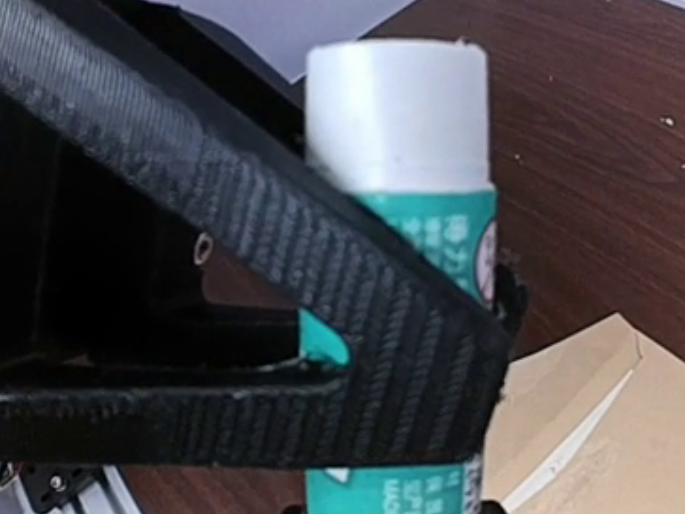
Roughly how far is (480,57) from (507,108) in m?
0.530

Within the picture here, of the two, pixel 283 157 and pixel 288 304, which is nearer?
pixel 283 157

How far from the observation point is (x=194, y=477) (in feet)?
1.410

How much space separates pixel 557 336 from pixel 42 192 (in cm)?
39.4

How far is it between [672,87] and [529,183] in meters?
0.180

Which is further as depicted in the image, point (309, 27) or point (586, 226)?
point (309, 27)

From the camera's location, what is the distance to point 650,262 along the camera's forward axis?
1.400ft

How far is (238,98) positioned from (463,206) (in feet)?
0.172

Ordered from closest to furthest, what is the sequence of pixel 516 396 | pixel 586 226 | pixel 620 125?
pixel 516 396
pixel 586 226
pixel 620 125

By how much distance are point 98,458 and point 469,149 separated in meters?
0.053

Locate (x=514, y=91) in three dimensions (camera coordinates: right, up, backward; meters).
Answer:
(0.163, 0.156, -0.577)

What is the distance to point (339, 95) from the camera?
2.56 inches

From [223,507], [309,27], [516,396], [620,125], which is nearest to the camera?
[516,396]

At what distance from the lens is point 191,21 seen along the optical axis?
0.104 metres

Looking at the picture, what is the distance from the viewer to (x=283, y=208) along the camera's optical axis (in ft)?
0.193

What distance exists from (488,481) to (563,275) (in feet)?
0.528

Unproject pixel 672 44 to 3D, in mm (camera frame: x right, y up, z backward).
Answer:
(332, 209, -556)

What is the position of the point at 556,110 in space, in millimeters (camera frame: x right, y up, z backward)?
(194, 131, -546)

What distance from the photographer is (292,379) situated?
0.064 meters

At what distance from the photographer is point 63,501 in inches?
17.07

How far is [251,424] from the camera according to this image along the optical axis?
0.064 meters

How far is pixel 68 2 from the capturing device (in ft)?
0.200
